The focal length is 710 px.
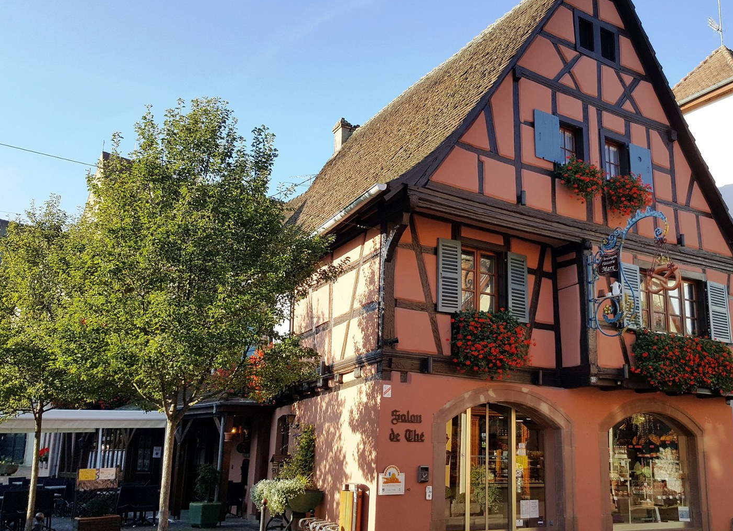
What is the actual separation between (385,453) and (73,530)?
673 centimetres

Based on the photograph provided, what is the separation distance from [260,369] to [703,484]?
9.32 meters

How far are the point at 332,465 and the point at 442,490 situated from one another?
80.2 inches

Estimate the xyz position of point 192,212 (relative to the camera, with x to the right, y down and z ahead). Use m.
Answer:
(-2.39, -0.73, 9.81)

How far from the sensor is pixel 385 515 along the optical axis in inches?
411

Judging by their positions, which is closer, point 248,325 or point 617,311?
point 248,325

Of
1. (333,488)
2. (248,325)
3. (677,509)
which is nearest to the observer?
(248,325)

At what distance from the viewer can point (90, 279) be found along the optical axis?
9.71 metres

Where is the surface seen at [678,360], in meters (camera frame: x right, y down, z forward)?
(5.60, 1.70, 12.89)

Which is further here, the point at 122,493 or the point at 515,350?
the point at 122,493

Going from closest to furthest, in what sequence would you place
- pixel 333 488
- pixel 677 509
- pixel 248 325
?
pixel 248 325
pixel 333 488
pixel 677 509

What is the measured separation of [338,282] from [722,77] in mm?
13164

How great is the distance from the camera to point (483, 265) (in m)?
12.6

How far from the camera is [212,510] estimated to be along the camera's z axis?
1406cm

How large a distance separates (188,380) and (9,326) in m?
4.45

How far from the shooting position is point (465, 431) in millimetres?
12029

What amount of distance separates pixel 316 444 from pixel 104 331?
488 centimetres

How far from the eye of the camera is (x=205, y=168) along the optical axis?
1069 cm

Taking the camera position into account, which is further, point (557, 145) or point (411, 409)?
point (557, 145)

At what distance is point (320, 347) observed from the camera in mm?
13646

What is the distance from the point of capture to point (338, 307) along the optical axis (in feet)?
42.9

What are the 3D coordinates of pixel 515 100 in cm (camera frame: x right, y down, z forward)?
(270, -299, 1296)

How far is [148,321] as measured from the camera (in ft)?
30.1
